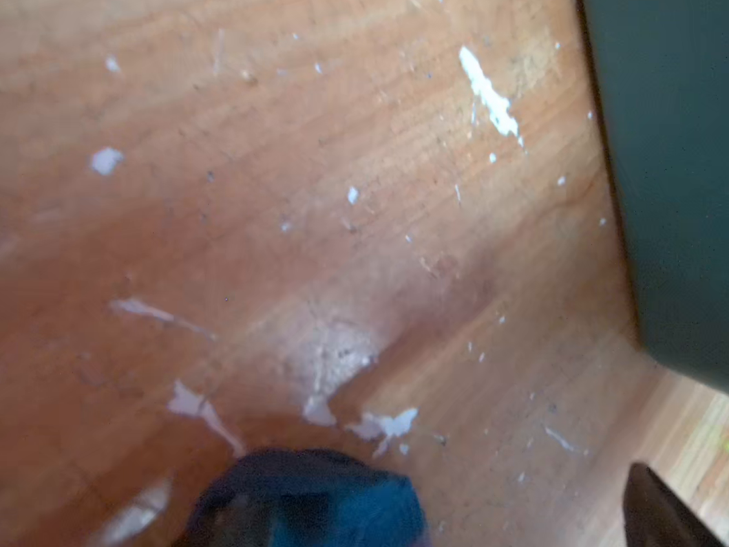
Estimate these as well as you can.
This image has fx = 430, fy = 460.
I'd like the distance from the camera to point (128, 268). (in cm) Approx. 9 cm.
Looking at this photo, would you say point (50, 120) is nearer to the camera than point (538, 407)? Yes.
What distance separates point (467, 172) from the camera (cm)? Approx. 12 cm.
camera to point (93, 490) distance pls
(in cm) Approx. 10 cm.
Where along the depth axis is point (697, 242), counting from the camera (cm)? Approx. 12 cm.
